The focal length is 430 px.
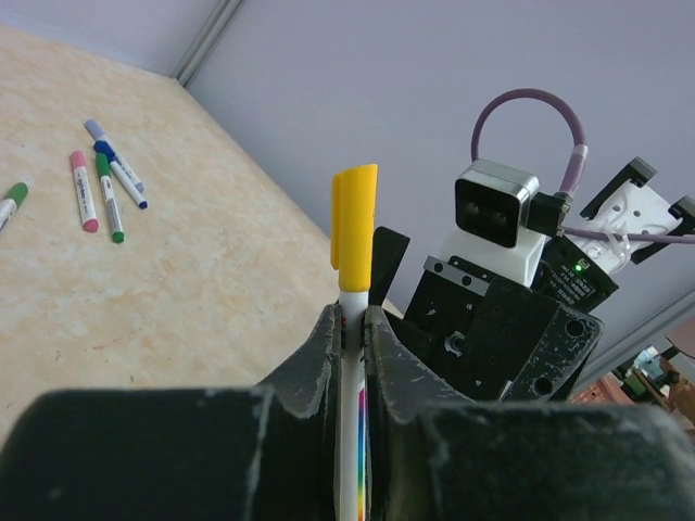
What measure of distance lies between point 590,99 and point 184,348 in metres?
0.742

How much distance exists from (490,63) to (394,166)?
0.814ft

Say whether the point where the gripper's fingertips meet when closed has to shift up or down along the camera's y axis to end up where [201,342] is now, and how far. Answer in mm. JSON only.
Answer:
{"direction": "down", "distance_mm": 59}

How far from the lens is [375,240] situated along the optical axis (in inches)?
10.46

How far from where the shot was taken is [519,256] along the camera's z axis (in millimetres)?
247

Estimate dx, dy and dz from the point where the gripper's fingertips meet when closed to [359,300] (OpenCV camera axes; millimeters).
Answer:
(1, -7, -14)

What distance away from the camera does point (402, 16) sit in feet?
2.560

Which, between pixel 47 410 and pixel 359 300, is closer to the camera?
pixel 47 410

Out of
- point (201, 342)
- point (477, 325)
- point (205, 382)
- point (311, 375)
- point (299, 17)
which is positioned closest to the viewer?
point (311, 375)

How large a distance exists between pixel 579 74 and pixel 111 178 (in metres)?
0.738

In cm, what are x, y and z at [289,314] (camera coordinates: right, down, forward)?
(-8.3, 6.9, 55.4)

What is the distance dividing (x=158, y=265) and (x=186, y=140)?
0.345 metres

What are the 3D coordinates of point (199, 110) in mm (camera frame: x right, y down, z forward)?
(-311, -306, 853)

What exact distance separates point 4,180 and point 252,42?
2.080 ft

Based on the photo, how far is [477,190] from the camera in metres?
0.237

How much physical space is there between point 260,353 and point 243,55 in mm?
693

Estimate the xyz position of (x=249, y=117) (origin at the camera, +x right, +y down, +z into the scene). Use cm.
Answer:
(-22.2, -30.7, 90.5)

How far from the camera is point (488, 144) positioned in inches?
30.61

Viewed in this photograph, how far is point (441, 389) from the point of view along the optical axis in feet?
0.259

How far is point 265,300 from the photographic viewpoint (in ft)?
1.765

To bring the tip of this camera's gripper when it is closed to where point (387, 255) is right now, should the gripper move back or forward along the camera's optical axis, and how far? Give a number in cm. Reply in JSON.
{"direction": "forward", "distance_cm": 11.1}

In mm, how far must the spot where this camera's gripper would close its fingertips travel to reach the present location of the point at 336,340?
39

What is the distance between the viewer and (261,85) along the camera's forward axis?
0.885m

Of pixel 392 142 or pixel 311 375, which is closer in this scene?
pixel 311 375

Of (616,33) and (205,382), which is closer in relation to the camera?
(205,382)

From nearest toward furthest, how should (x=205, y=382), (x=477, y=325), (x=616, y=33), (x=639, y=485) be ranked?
(x=639, y=485) → (x=477, y=325) → (x=205, y=382) → (x=616, y=33)

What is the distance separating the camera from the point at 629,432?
3.3 cm
